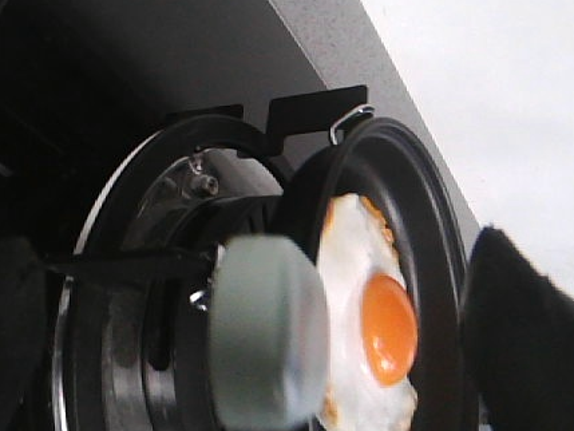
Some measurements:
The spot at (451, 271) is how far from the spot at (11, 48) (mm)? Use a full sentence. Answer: distance from the spot at (11, 48) to the spot at (451, 271) is roughly 212 mm
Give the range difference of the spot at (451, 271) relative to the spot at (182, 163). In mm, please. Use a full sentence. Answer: In this image, the spot at (451, 271) is behind the spot at (182, 163) by roughly 57 mm.
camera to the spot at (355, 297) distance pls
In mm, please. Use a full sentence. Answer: The scene depth at the spot at (355, 297) is 242 mm.
